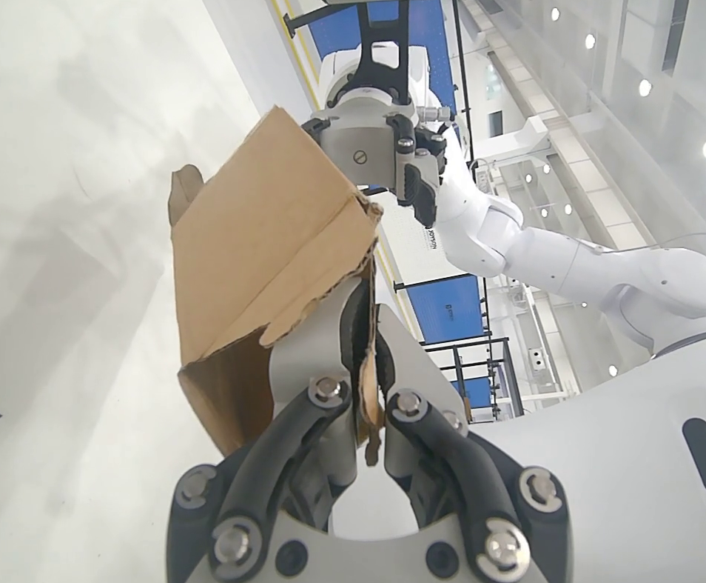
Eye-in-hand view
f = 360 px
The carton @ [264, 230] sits 4.7in from the camera.
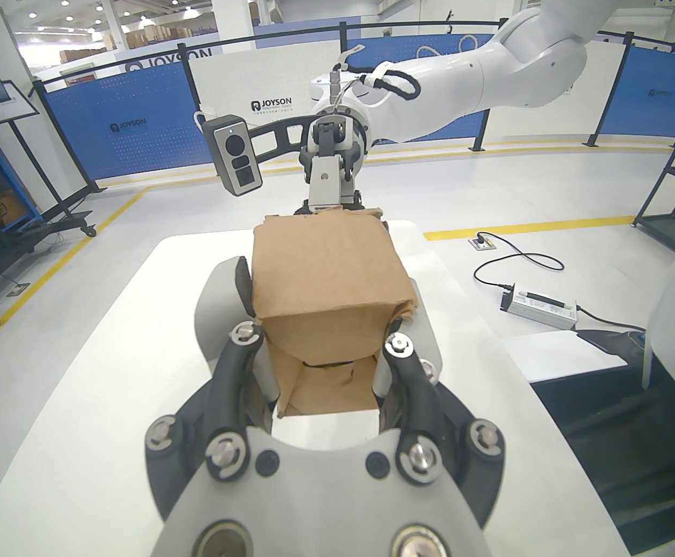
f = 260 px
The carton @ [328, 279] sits 4.4in from the camera.
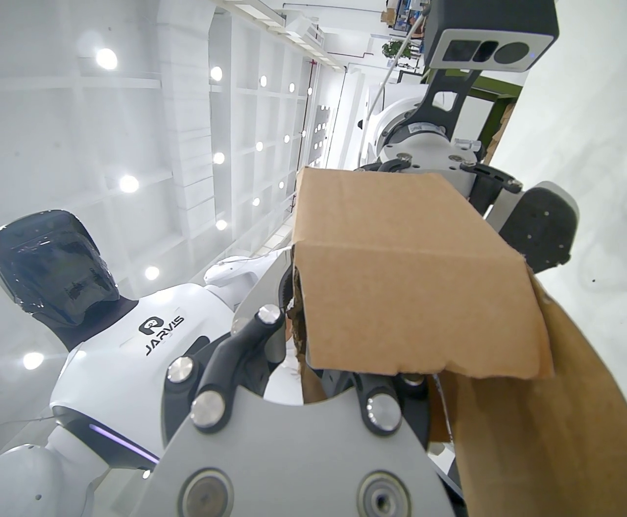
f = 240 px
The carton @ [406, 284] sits 2.6in from the camera.
